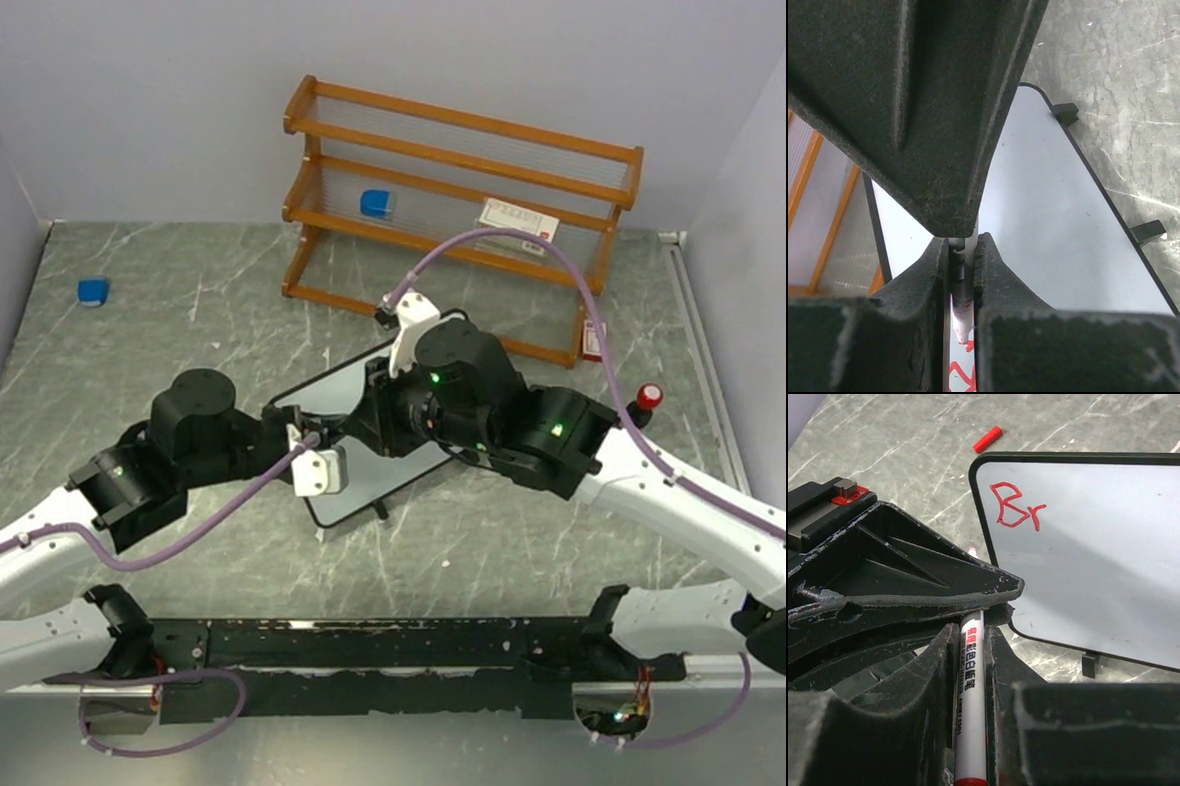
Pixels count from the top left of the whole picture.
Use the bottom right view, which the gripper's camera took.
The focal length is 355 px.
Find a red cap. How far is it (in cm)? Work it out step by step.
Position in the image: (988, 439)
Opposite edges: (975, 451), (1001, 428)
Apparent span = sqrt((1001 - 975)^2 + (451 - 428)^2) = 35 px
Physical span ≈ 4.3 cm
Depth = focal length * physical span / apparent span = 355 * 4.3 / 35 = 43.6 cm
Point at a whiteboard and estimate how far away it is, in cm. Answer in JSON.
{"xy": [1166, 557], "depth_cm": 23.7}
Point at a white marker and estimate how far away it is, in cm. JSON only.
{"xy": [971, 704], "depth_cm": 11.7}
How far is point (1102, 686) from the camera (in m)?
0.035
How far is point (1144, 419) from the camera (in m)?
0.389
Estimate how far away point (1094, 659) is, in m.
0.342
